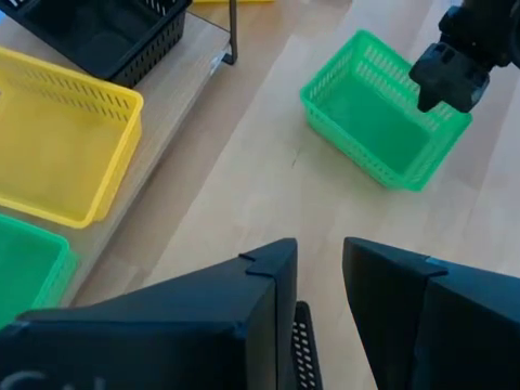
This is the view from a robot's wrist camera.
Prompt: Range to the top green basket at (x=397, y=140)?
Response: Roughly 41.4 centimeters

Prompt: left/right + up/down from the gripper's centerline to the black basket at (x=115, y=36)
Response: 17.5 centimeters left, 8.7 centimeters up

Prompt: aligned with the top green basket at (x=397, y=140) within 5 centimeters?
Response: No

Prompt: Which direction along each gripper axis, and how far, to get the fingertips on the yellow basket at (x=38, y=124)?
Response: 22.7 centimeters left, 1.2 centimeters up, 20.9 centimeters forward

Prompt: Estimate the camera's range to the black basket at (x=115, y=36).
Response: Roughly 33.6 centimeters

